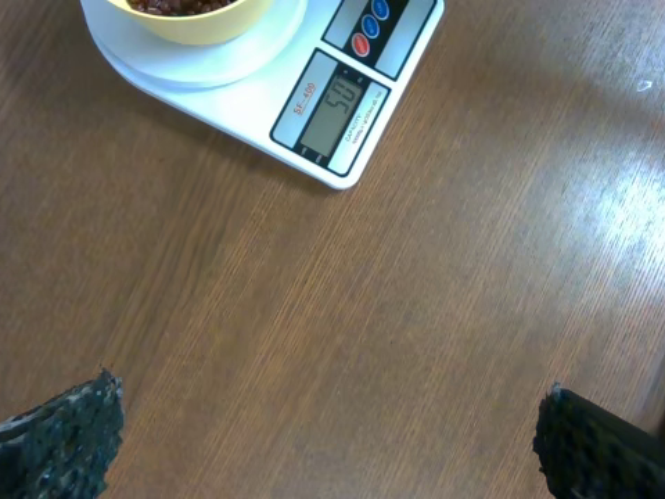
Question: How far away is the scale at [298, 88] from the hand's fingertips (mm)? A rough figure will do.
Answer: approximately 235mm

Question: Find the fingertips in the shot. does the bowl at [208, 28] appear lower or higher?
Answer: higher

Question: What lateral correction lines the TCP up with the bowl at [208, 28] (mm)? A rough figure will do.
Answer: left 68mm

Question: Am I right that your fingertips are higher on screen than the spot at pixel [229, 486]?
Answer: yes

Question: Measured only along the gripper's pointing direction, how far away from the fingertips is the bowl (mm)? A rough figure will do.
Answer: approximately 194mm

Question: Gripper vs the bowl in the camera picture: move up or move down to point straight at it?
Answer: up

